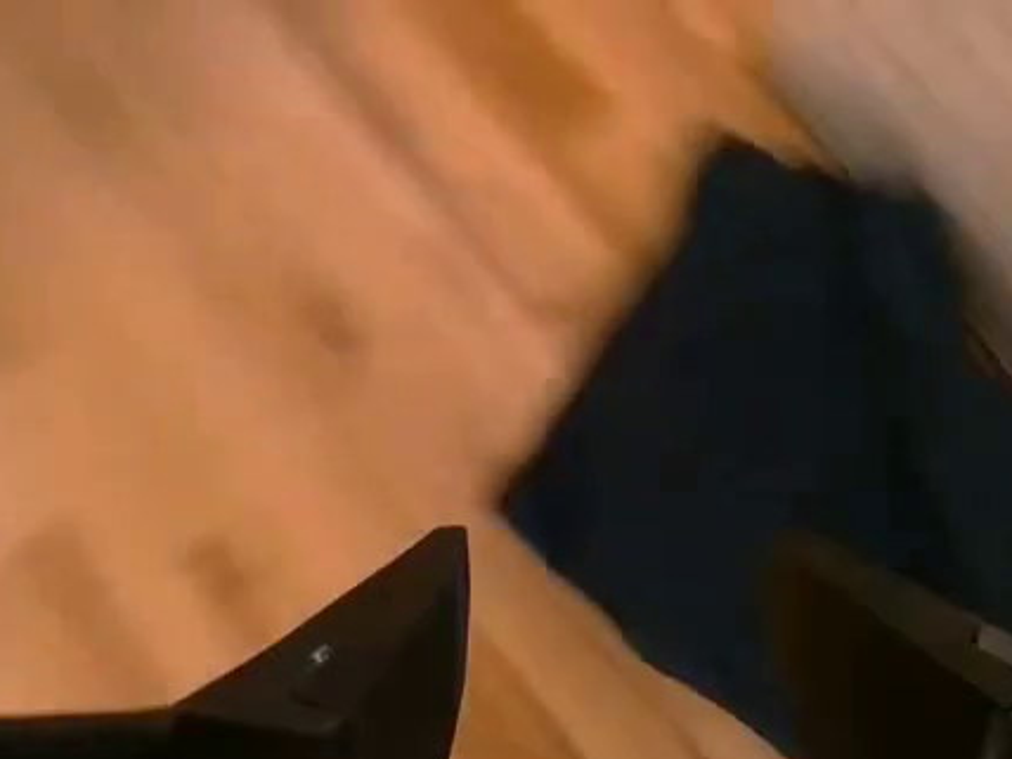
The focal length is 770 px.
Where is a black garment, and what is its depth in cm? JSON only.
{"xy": [790, 403], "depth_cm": 29.1}
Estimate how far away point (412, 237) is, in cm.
34.0
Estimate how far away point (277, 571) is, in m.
0.337
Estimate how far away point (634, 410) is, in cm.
30.6
